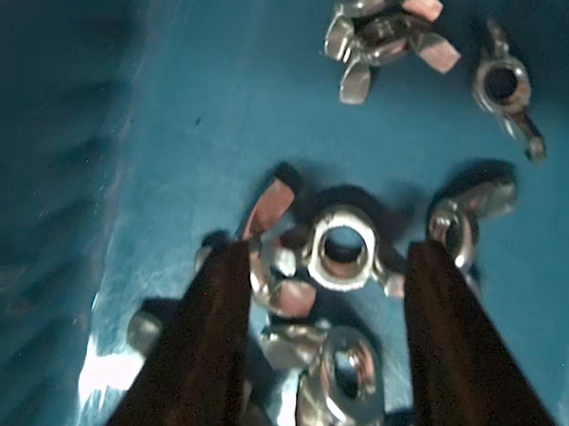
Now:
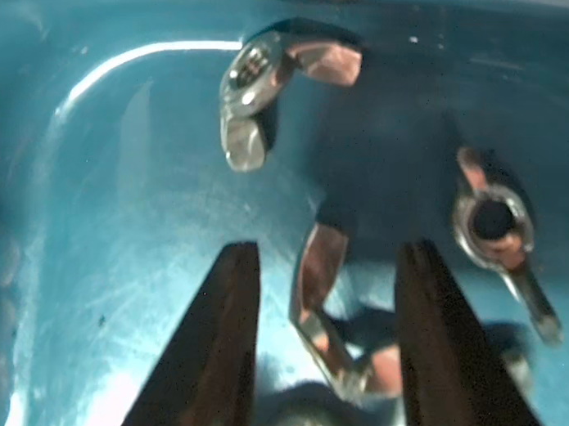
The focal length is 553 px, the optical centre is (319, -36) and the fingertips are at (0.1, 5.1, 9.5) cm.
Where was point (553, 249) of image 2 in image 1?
[543, 111]
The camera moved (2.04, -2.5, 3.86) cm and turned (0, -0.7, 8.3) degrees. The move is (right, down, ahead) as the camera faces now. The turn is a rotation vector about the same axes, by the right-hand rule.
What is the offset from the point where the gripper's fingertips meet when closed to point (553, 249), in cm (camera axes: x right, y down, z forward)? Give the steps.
Same point in image 1: (543, 111)
Lens distortion: small
With the camera's turn undone = (543, 111) rotated by (0, 0.7, -8.3) degrees = (570, 77)
Shift in y = 77 - 249 = -172 px
Pixels from centre = 77 - (-36) = 113 px
Depth = (focal length * move down - pixels from centre * move ahead) / shift = (553 * (-2.5) - 113 * 3.86) / (-172) = (-1382.5 - 436.18) / (-172) = -1818.68 / (-172) = 10.6 cm
Right of the camera ~ 4.5 cm
Down from the camera ~ 5.1 cm
From the fingertips = (right, down, depth) - fingertips = (4.5, 5.1, 10.6) - (0.1, 5.1, 9.5) = (4.4, 0.0, 1.1) cm
Between the fingers? maybe
